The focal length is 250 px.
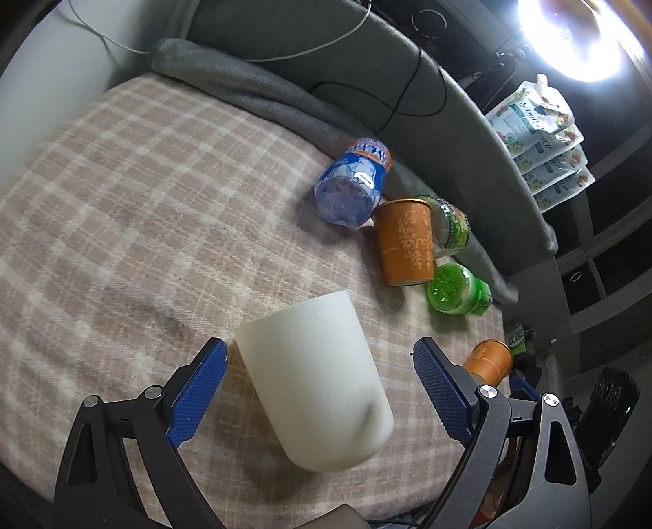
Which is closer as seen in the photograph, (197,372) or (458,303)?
(197,372)

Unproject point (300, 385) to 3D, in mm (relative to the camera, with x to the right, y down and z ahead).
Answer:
(-10, 54, 109)

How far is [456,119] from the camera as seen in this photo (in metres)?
0.271

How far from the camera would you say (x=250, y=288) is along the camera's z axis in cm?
18.3

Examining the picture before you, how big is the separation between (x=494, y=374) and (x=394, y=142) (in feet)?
1.153

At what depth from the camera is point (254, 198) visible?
0.718 feet

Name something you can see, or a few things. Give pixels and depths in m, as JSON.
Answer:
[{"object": "blue-labelled bottle", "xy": [351, 183], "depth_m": 0.218}, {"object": "green bottle", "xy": [457, 291], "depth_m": 0.280}, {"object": "checked blanket", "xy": [135, 211], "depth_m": 0.148}, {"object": "plastic cup", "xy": [316, 383], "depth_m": 0.110}]

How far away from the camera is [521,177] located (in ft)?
1.034

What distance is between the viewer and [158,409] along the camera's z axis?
60mm

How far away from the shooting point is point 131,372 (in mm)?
110

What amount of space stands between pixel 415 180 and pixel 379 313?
21.8cm

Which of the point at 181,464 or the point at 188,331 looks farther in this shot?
the point at 188,331

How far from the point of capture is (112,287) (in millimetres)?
121

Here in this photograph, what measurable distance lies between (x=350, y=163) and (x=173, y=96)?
232 millimetres

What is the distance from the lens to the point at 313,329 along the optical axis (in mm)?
115

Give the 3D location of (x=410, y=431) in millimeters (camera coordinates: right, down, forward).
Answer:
(91, 166, 208)

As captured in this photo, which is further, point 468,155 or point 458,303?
point 468,155

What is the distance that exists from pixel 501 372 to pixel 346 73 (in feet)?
1.462
